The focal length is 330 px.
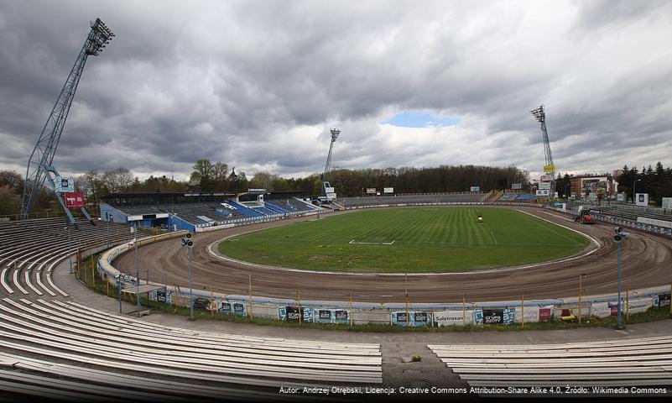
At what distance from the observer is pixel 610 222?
5888 cm

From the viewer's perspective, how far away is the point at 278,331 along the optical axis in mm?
16266

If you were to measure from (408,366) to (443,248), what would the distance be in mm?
27320

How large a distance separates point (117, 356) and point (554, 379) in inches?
518

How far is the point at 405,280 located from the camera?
25000mm

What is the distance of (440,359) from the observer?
1196 centimetres

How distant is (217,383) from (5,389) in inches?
161

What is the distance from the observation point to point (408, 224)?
61.9 m

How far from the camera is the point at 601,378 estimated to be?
26.8 ft

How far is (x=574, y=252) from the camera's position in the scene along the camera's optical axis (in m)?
34.0

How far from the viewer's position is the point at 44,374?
8891mm

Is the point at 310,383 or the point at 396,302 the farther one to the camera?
the point at 396,302

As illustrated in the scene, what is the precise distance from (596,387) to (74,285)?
31473mm

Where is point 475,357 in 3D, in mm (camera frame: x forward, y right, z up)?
(11484, 4853, -5423)

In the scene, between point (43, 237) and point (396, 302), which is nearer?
point (396, 302)

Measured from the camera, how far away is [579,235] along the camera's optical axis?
148 feet

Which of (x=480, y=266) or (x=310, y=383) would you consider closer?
(x=310, y=383)

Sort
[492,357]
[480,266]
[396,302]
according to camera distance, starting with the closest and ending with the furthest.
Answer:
[492,357], [396,302], [480,266]

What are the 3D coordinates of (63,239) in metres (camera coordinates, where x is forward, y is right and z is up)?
(42.62, -35.27, -4.94)

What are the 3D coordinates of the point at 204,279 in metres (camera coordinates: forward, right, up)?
(27.47, -10.98, -6.47)

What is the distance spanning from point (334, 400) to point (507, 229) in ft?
182

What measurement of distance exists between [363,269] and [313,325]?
12.8m

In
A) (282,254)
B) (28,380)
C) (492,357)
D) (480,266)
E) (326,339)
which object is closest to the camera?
(28,380)
